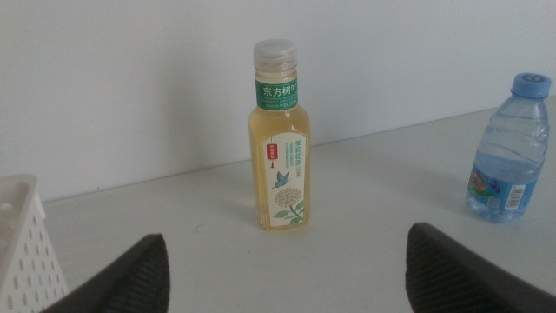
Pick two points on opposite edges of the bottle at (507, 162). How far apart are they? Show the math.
Actual size: about 16.3 cm
Edges: (489, 220), (537, 74)
Apparent size = sqrt((537 - 489)^2 + (220 - 74)^2) = 154 px
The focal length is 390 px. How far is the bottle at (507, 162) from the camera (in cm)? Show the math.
Depth = focal length * actual size / apparent size = 390 * 16.3 / 154 = 41.3 cm
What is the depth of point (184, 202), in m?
0.497
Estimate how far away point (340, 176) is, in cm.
53.1
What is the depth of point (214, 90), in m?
0.505
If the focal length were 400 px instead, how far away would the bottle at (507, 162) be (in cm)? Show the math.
Depth = focal length * actual size / apparent size = 400 * 16.3 / 154 = 42.3 cm
